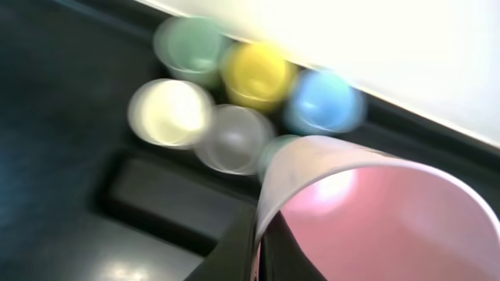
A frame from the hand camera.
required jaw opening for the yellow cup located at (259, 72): 82mm.
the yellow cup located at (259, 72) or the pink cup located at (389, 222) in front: The pink cup.
